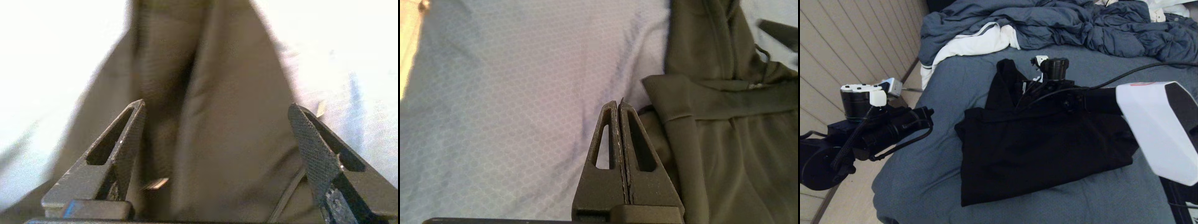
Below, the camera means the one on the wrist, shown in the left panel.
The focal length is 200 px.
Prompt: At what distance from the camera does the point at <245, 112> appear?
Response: 7.3 inches

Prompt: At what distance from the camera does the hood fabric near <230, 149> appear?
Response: 6.9 inches

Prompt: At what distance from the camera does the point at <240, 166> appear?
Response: 6.7 inches

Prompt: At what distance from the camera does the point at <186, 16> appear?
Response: 7.3 inches

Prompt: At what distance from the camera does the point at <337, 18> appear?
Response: 8.4 inches

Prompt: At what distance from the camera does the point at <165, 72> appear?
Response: 7.3 inches

